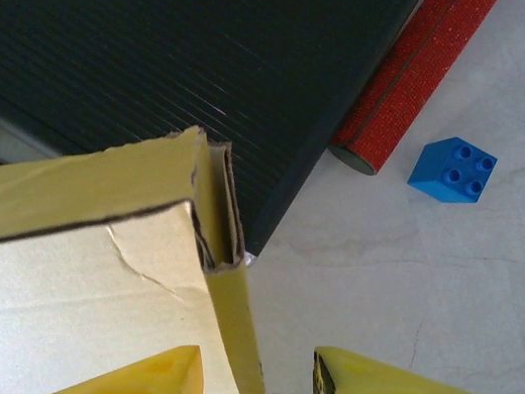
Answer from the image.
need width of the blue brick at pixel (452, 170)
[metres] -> 0.05 m
